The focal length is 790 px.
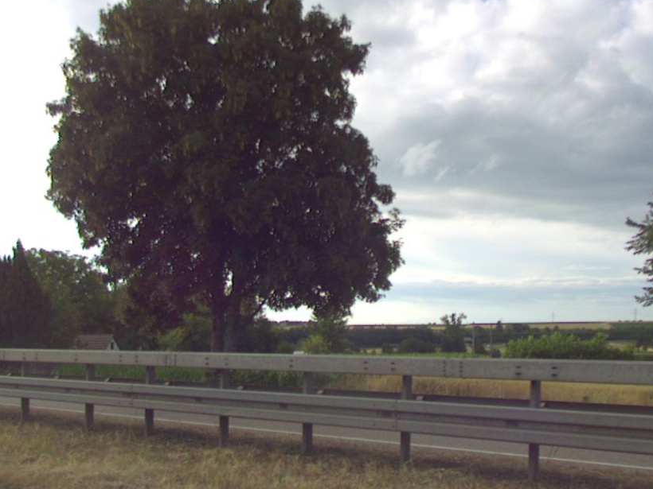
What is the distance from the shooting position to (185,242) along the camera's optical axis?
1077 inches

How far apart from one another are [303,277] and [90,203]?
7.44 m

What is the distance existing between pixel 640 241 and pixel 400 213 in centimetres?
3617

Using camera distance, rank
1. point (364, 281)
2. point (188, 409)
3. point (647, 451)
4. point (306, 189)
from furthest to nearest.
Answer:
point (364, 281), point (306, 189), point (188, 409), point (647, 451)

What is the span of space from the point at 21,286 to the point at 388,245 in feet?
93.9

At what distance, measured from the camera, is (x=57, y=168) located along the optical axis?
82.0 feet

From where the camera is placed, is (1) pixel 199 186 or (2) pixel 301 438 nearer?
(2) pixel 301 438

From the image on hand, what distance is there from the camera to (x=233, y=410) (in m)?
9.06

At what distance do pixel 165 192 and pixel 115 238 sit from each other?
2.80 metres

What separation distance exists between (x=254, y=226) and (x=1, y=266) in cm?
3054

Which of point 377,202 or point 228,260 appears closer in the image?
point 228,260

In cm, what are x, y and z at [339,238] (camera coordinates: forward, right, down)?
(2307, 33, -14)

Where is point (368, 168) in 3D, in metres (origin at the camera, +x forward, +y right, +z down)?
(25.05, 1.22, -2.26)

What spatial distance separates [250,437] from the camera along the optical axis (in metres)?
10.3

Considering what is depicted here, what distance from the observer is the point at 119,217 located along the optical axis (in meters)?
24.7

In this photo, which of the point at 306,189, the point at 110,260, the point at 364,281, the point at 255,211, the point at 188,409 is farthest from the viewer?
the point at 110,260

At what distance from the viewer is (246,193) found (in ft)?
71.5

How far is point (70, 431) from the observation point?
11.3 meters

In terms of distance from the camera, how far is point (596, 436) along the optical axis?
22.2 feet

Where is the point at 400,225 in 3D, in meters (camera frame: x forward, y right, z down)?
(25.87, 2.30, -0.56)

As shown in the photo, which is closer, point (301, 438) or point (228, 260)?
point (301, 438)

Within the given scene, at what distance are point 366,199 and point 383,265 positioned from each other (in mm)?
2440

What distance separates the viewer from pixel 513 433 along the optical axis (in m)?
7.18
